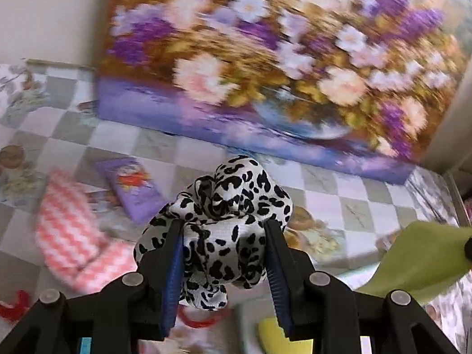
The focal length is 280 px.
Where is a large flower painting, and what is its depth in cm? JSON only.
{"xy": [269, 28], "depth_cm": 32.6}
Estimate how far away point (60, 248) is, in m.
0.24
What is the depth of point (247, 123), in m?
0.41
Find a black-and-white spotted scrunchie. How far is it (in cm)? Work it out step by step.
Location: (230, 199)
Opposite edges: (177, 195), (258, 283)
Apparent size = √((258 − 177)² + (283 − 195)²) = 120 px
True size ≈ 5.3 cm
Depth = focal length × true size / apparent size = 280 × 5.3 / 120 = 12.4 cm
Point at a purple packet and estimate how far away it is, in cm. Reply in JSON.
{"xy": [129, 185], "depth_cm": 31.1}
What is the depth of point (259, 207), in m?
0.12
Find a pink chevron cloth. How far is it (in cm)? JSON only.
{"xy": [71, 235], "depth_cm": 25.1}
